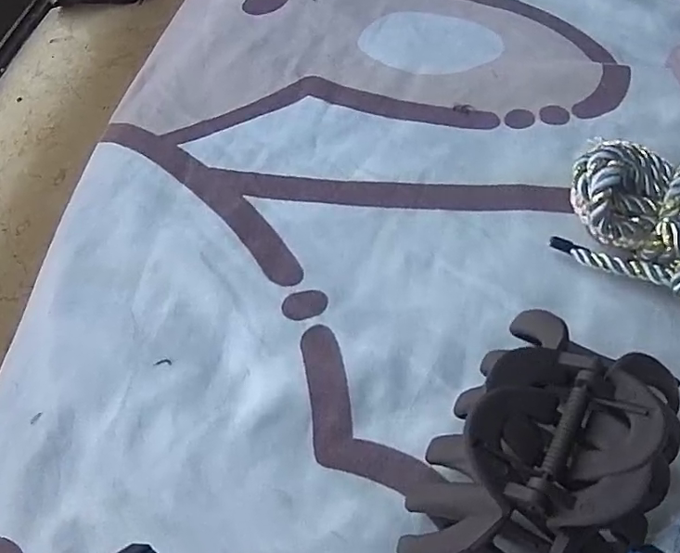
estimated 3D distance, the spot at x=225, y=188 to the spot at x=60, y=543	14.3 cm
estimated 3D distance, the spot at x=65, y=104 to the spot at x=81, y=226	16.5 cm
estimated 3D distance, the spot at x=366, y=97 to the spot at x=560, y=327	14.4 cm
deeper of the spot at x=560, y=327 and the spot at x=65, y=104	the spot at x=65, y=104
